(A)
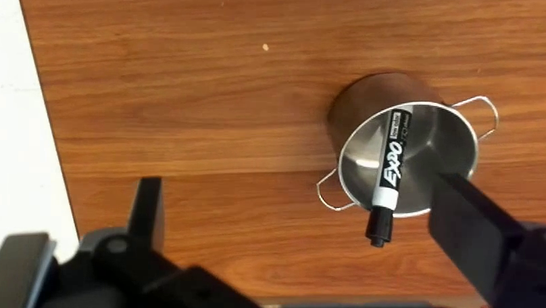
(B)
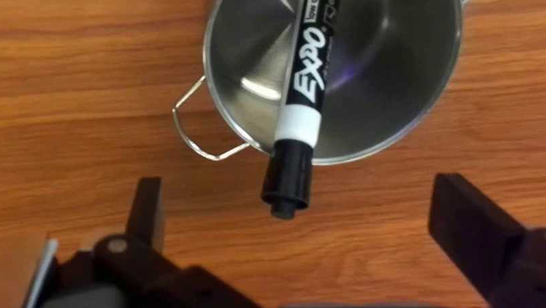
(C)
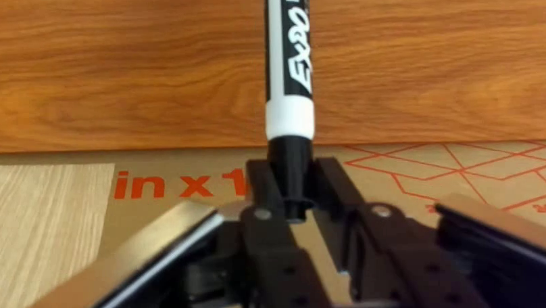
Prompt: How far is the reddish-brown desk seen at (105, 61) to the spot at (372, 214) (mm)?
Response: 250 millimetres

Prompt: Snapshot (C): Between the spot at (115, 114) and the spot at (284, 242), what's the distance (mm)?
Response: 261 millimetres

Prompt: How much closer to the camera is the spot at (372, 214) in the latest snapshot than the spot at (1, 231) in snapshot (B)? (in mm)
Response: 159 millimetres

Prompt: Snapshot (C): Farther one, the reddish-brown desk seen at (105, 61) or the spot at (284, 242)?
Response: The reddish-brown desk seen at (105, 61)

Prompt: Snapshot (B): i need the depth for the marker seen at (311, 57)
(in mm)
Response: 210 millimetres

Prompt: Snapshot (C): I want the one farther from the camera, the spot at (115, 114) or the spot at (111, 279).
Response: The spot at (115, 114)

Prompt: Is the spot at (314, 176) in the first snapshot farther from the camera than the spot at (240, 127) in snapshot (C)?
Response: Yes

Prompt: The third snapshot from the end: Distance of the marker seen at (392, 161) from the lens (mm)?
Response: 395 millimetres

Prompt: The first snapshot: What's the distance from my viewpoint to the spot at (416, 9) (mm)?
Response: 393 millimetres

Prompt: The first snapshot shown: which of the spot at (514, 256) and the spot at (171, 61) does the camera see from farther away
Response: The spot at (171, 61)

